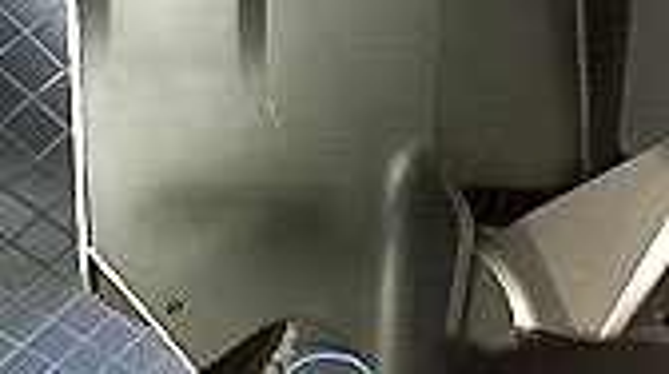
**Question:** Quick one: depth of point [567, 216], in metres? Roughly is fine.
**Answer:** Maybe 0.19 metres.

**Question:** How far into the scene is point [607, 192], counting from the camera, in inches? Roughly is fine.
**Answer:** About 7 inches from the camera.

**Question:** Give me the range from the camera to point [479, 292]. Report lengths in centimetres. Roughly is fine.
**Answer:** Estimated at 23 centimetres.

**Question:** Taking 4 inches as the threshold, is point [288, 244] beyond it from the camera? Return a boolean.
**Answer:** True

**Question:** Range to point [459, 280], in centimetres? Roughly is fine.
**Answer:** Looks like 23 centimetres.

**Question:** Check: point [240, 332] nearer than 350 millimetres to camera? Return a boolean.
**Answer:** True

